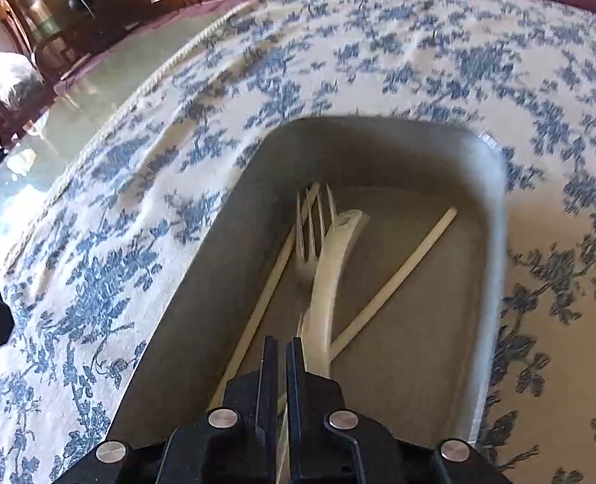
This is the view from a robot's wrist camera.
Compute the depth of pixel 332,163 in camera coordinates. Use centimeters. Tell me briefly.
Looks like 20.6 cm.
depth of pixel 390,377
Use centimeters. Tell me briefly.
Looks like 15.0 cm.
For the log: distance between pixel 332,163 and pixel 180,23? Use centimeters. Tell me briefly.
Straight line: 66.4 cm.
Camera distance of pixel 180,23? Use centimeters. Tell me briefly.
I'd say 63.7 cm.
please estimate depth for pixel 537,177
Use centimeters. Tell me briefly.
The depth is 19.3 cm.
Depth check: is pixel 490,437 in front of pixel 387,217 from the camera's point of view?
yes
Taking depth into account, what's the distance between pixel 390,377 and pixel 537,177? Use centimeters. Tell me briefly.
That's roughly 16.1 cm.
what depth is pixel 289,246 at
Use centimeters. Tell me briefly.
Depth: 20.3 cm.
